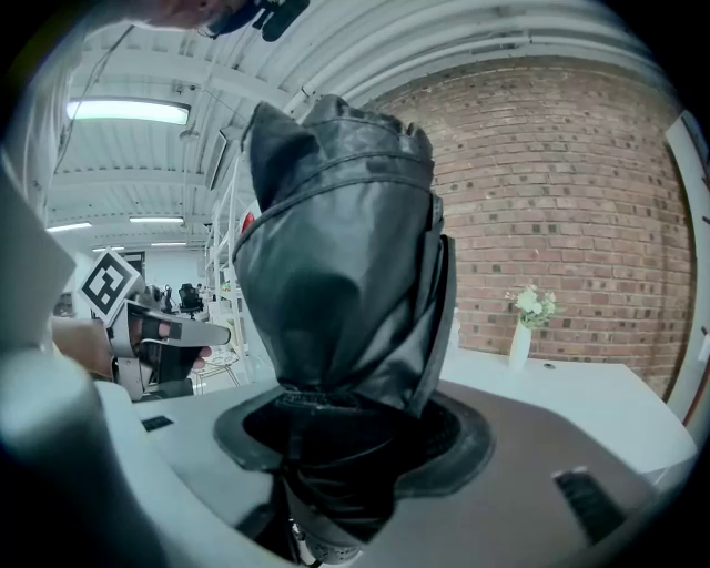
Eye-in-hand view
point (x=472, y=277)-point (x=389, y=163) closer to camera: Point (x=389, y=163).
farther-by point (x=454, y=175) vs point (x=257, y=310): 608 mm.
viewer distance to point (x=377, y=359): 71 mm.
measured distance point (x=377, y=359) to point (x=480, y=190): 948 mm.
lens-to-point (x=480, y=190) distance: 617 mm.
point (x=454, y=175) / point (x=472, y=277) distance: 525 mm.
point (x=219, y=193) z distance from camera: 1952 mm.
